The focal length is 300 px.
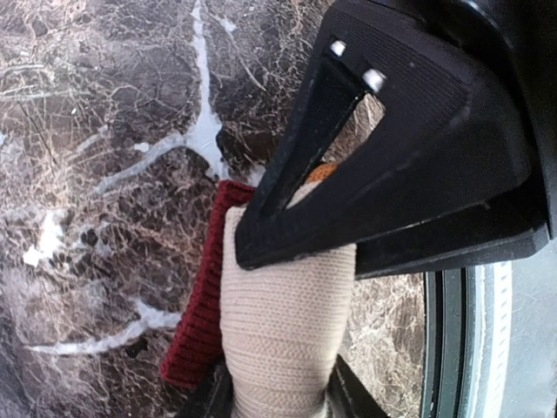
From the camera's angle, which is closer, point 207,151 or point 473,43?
point 473,43

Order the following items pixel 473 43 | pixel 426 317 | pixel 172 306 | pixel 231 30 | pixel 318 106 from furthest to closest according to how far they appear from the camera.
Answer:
pixel 426 317 > pixel 231 30 > pixel 172 306 > pixel 318 106 > pixel 473 43

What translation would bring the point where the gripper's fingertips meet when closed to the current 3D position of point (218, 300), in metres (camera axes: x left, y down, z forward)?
(0.019, -0.023, 0.003)

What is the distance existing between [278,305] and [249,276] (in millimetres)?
12

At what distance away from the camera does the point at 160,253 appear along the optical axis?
0.312ft

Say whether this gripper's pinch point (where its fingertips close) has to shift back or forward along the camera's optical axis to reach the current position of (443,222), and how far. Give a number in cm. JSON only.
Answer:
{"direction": "back", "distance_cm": 2.9}

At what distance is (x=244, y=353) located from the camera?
0.239 feet

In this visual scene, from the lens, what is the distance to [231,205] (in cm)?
10.4

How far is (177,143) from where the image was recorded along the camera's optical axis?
0.336 ft

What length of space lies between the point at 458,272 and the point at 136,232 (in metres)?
0.18

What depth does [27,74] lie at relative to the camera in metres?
0.08

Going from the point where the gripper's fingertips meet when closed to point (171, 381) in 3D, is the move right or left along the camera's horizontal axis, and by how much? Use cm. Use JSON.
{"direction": "left", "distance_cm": 3.6}

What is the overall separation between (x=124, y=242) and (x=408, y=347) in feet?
0.47

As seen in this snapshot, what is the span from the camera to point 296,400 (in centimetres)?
6.7

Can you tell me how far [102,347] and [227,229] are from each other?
59mm

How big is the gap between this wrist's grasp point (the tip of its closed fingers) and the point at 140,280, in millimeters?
54

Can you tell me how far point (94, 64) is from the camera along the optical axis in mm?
92

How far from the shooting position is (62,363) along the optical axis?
2.94 inches

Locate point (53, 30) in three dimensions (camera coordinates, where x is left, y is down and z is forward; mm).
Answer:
(90, -74, 85)

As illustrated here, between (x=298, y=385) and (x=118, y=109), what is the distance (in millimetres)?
106

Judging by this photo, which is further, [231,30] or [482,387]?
[482,387]

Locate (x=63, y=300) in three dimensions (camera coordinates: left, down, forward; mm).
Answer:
(69, 30, 79)

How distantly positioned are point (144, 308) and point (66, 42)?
10.8cm

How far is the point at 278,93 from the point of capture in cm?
12.3

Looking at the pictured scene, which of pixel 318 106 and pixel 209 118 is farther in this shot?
pixel 209 118

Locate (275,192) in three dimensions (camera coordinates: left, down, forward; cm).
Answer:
(-0.1, -0.5, 8.1)

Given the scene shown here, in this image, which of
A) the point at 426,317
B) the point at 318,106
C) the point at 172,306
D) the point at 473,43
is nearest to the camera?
the point at 473,43
